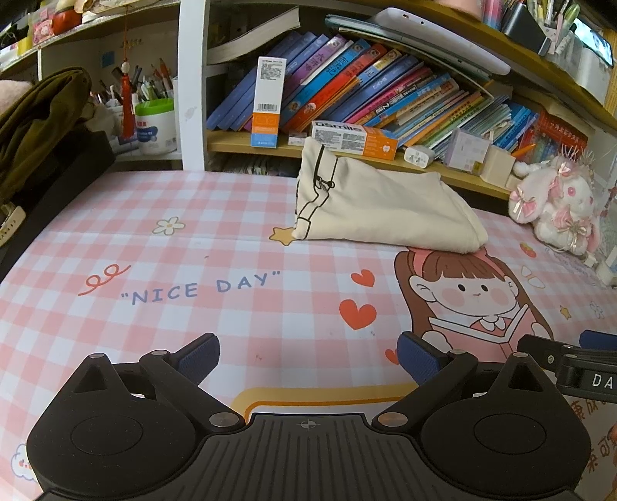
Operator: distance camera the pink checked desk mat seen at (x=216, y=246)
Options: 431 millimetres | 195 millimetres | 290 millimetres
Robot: 290 millimetres
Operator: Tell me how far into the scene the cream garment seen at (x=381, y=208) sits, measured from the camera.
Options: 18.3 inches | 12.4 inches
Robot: 12.4 inches
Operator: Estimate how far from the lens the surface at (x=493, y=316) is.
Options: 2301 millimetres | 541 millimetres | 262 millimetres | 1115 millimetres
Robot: 262 millimetres
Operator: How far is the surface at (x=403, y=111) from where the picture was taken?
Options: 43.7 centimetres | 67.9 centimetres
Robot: 43.7 centimetres
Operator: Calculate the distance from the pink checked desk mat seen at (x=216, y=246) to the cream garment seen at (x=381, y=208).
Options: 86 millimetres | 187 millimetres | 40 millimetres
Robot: 187 millimetres
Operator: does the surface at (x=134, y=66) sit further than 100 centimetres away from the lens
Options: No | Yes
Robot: No
